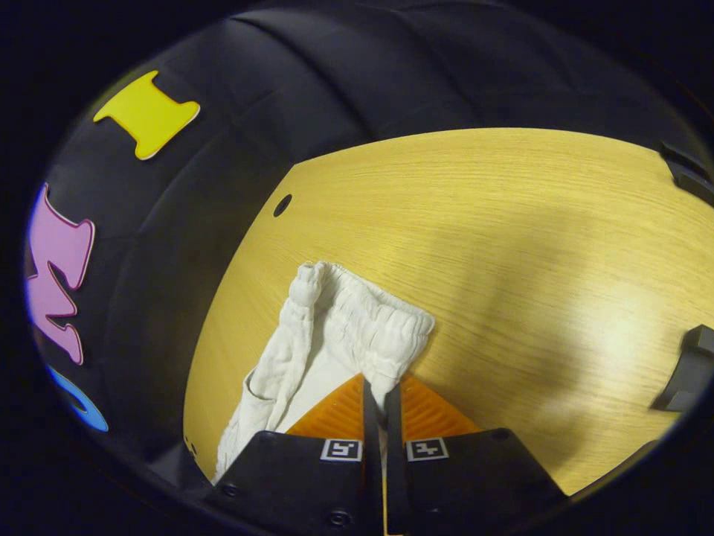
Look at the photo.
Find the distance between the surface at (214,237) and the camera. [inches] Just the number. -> 19.2
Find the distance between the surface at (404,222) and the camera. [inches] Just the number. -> 7.9
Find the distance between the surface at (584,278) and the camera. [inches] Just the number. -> 3.4
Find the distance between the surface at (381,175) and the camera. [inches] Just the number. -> 10.2
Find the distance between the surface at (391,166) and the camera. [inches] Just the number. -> 10.1
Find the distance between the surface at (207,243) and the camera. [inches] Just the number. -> 18.9
